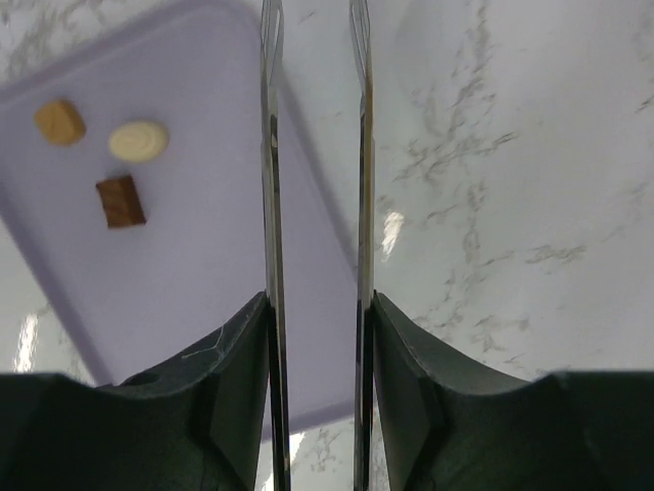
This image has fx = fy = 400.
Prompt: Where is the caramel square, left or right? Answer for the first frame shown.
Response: left

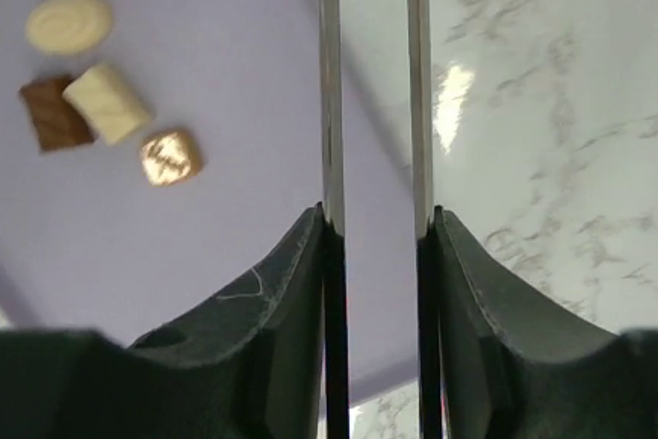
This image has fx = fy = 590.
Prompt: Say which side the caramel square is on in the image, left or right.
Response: left

